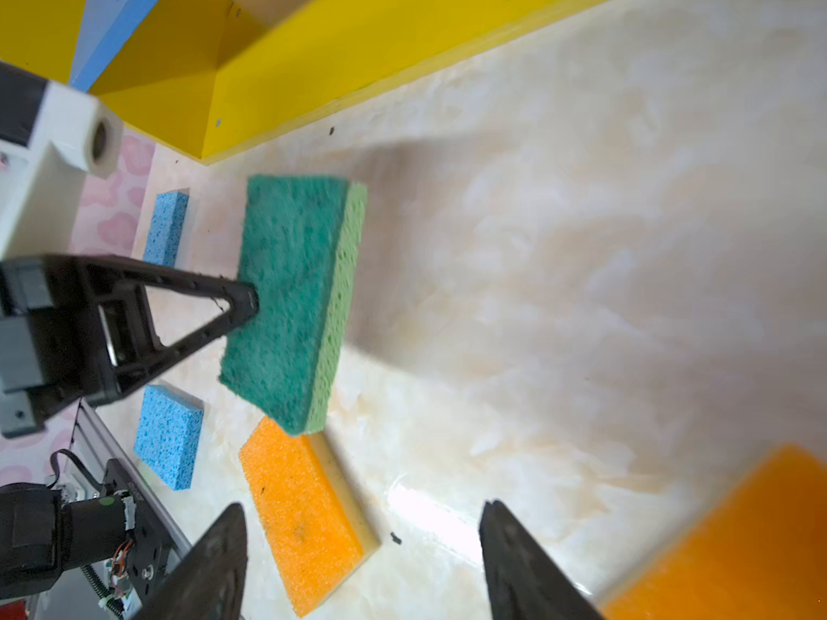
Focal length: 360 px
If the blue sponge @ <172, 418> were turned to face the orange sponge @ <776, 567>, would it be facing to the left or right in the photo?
Right
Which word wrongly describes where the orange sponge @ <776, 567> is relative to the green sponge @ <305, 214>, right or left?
Left
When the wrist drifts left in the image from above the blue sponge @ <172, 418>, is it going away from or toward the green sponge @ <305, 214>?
Away from
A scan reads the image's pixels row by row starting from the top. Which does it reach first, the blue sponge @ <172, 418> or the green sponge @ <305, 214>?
The green sponge
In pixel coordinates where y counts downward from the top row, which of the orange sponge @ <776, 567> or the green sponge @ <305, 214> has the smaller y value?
The green sponge
